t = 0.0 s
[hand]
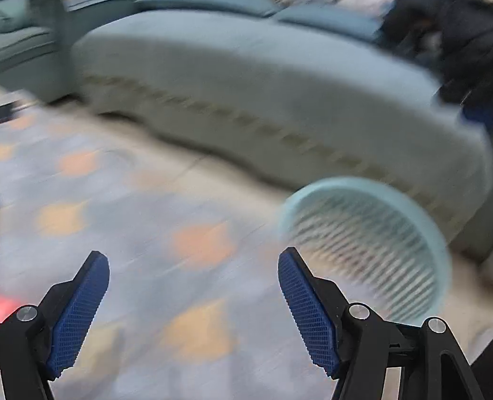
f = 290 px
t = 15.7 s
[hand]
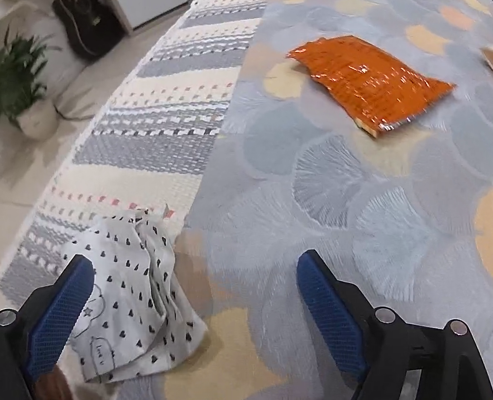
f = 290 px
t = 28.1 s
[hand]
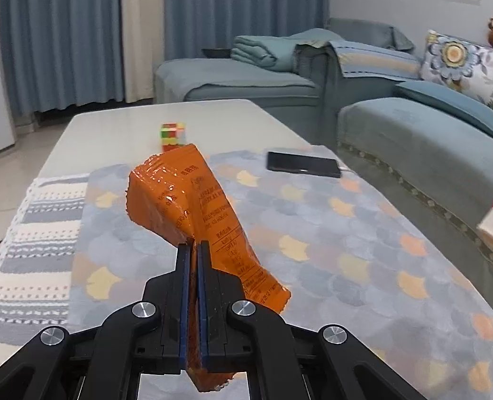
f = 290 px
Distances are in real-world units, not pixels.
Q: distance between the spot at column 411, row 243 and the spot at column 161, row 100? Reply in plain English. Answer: Around 1558 mm, point to point.
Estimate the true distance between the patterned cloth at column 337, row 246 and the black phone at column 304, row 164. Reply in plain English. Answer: 254 mm
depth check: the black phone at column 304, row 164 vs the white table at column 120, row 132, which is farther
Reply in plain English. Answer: The white table, it's more distant.
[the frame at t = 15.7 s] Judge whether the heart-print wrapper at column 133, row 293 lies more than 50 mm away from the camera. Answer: Yep
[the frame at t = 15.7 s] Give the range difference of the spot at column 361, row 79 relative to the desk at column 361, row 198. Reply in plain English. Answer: Depth difference is 33 mm.
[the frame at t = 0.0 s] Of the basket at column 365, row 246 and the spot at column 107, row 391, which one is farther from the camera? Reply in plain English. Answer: The basket at column 365, row 246 is deeper.
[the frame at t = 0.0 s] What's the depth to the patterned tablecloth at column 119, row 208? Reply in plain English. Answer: Somewhere near 270 mm.
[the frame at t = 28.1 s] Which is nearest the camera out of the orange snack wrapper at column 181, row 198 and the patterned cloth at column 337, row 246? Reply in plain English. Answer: Looks like the orange snack wrapper.
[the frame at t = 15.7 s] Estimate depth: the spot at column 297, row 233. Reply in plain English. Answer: Somewhere near 137 mm.
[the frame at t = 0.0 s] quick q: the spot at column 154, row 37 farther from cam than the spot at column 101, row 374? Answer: Yep
